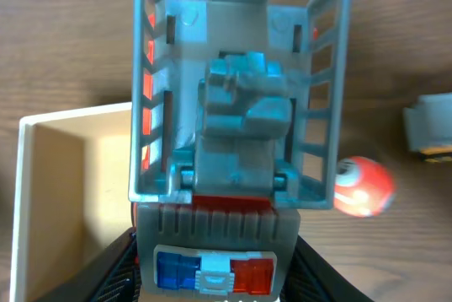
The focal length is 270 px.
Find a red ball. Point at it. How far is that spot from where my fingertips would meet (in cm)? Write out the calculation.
Where the fingertips would meet: pixel (209, 251), depth ≈ 9.5 cm
Red ball: pixel (360, 186), depth ≈ 24.8 cm
Forward = object depth − fingertip depth = 24.8 − 9.5 = 15.3 cm
Right of the fingertips ≈ 13.8 cm
Down from the fingertips ≈ -0.3 cm
Distance = √(forward² + right² + down²) = √(15.3² + 13.8² + (-0.3)²) = 20.6 cm
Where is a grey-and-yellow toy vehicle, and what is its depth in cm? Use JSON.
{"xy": [443, 131], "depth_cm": 23.7}
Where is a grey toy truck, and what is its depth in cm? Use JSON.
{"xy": [237, 126], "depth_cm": 6.7}
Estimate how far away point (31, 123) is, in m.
0.261
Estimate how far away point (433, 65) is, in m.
0.306
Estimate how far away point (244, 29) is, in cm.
8.1
